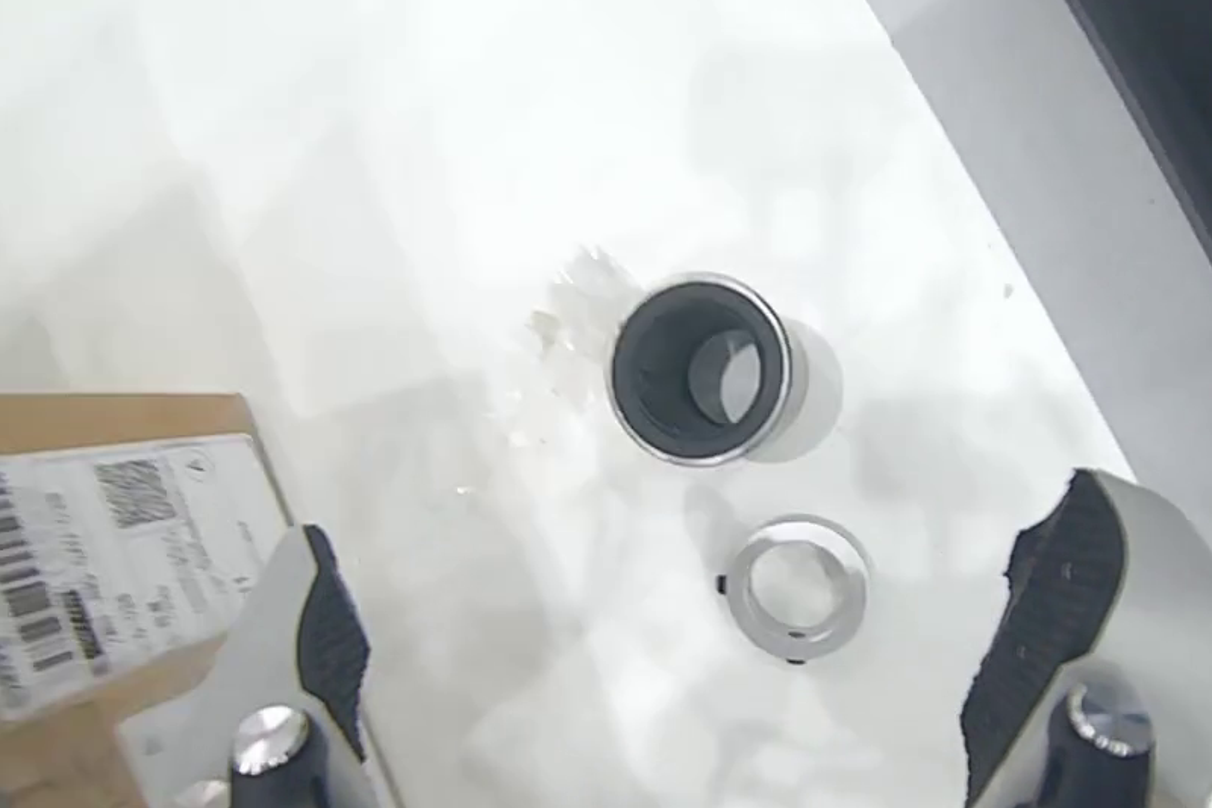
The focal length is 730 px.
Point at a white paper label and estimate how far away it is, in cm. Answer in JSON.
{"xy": [58, 570], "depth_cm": 21.5}
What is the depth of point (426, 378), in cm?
29.0
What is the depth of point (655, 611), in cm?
27.8
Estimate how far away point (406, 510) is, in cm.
30.0
